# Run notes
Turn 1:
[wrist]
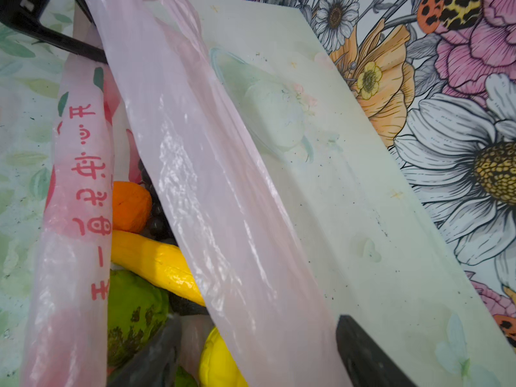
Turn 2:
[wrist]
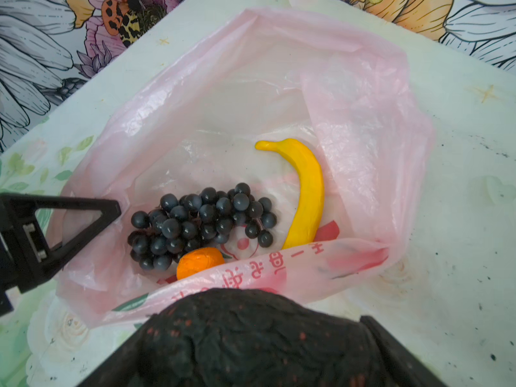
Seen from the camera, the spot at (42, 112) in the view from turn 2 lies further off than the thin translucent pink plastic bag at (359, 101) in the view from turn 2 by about 0.214 m.
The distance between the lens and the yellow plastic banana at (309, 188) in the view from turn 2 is 0.248 m.
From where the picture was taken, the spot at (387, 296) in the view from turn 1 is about 0.303 m away.
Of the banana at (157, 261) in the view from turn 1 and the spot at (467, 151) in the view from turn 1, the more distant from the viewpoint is the spot at (467, 151) in the view from turn 1.
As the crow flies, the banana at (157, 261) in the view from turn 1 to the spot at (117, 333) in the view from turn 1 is 0.050 m.
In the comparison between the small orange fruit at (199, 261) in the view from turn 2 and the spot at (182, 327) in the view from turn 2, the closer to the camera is the spot at (182, 327) in the view from turn 2.
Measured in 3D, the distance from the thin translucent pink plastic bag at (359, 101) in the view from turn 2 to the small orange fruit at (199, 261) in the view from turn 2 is 0.209 m.
